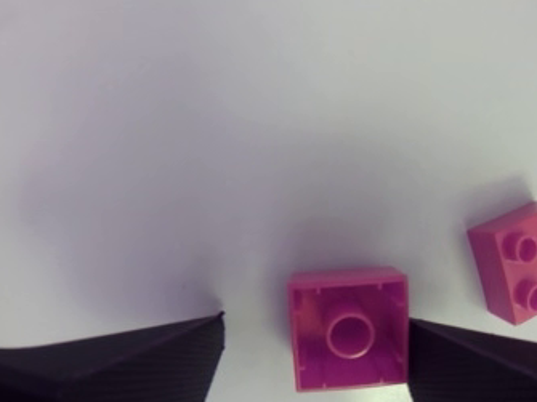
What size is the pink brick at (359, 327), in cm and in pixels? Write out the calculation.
True size ≈ 3.3 cm
Edge pixels: (292, 332), (407, 325)
Apparent size = sqrt((407 - 292)^2 + (332 - 325)^2) = 115 px
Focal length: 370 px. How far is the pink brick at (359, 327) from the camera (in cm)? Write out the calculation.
Depth = focal length * true size / apparent size = 370 * 3.3 / 115 = 10.6 cm
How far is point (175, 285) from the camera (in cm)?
11.5
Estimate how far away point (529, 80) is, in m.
0.114
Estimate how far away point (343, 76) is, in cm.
11.3
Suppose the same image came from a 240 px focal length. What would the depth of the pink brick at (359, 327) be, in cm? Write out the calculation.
Depth = focal length * true size / apparent size = 240 * 3.3 / 115 = 6.9 cm
